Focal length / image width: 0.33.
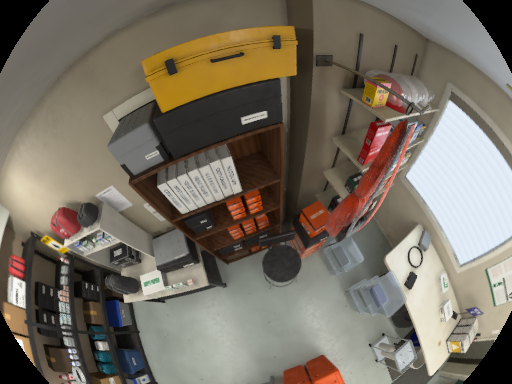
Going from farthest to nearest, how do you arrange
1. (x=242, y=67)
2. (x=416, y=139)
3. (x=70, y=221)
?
(x=416, y=139) → (x=70, y=221) → (x=242, y=67)

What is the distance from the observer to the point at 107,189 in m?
0.900

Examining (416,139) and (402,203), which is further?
(402,203)

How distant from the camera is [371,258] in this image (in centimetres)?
187.4

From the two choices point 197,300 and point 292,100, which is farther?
point 197,300

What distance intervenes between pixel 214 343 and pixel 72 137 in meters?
2.488

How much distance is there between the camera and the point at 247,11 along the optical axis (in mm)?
467

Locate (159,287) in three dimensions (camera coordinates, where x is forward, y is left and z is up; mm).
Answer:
(1247, 912, -902)

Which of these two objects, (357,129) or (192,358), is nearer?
(357,129)

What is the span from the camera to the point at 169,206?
997 mm

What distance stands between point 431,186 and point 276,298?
7.240 ft

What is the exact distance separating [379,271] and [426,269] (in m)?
0.800

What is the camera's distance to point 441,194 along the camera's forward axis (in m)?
0.973

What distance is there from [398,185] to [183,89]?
7.467ft

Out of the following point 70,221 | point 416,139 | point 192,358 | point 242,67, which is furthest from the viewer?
point 192,358

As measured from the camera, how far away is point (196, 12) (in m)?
0.405

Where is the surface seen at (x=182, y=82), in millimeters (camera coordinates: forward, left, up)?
(439, 240, 358)

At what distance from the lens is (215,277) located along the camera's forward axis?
1.918 metres

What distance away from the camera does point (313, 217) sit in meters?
1.288

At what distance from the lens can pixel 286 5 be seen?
1.526 ft

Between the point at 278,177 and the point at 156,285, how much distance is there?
1.485 m

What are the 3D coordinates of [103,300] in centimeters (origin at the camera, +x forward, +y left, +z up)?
(125.4, 201.6, -143.5)

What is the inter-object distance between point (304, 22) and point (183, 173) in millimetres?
929
